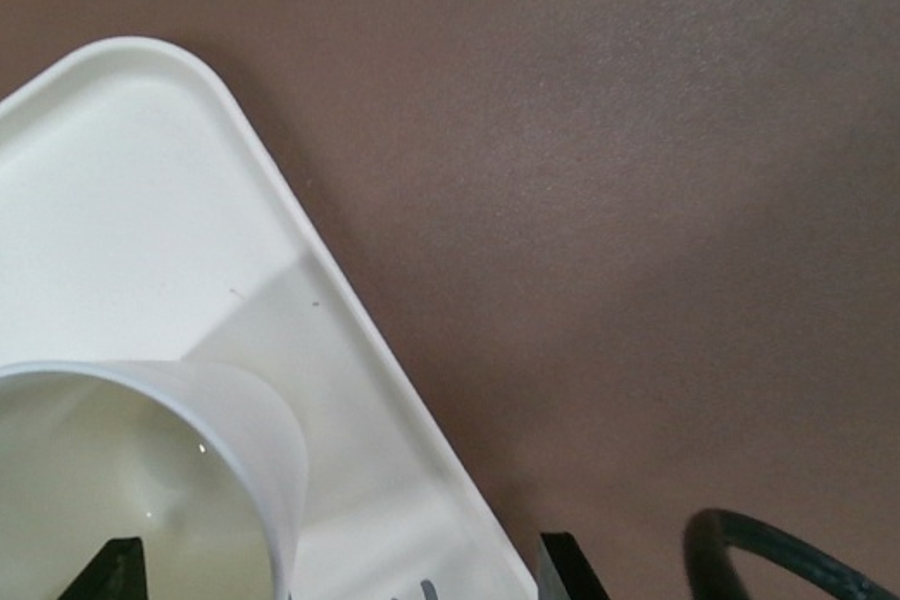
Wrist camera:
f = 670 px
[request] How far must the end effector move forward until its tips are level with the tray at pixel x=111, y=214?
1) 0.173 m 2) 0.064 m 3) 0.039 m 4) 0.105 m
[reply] 3
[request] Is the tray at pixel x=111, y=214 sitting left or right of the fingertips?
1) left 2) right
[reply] 1
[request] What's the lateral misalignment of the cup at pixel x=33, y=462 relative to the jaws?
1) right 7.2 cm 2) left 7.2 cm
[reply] 2
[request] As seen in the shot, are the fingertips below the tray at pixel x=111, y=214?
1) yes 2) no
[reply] 1
